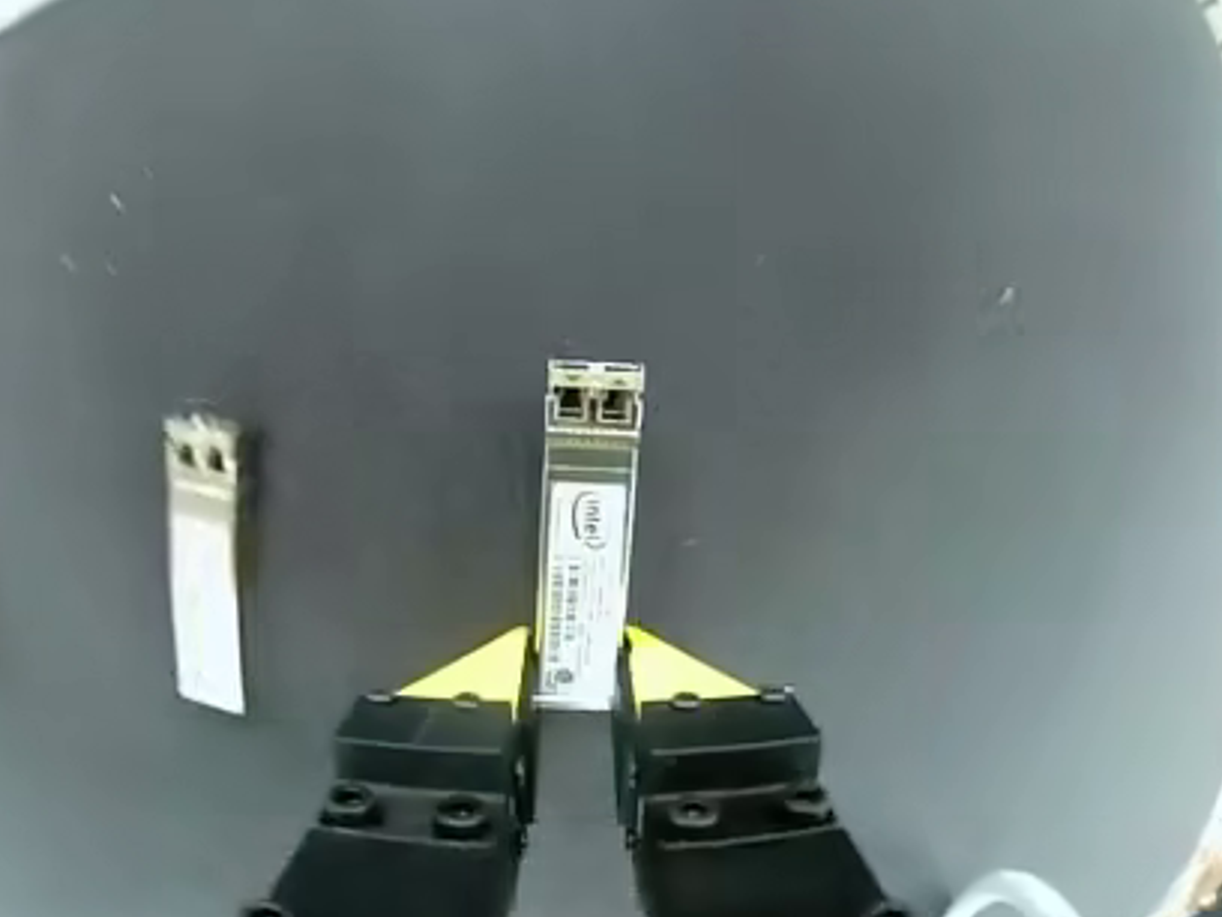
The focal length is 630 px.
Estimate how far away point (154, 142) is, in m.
0.100
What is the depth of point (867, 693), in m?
0.115
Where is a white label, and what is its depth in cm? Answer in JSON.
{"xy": [582, 606], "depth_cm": 10.0}
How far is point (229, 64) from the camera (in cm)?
10.1
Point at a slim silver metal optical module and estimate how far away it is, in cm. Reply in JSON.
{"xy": [594, 400], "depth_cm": 9.8}
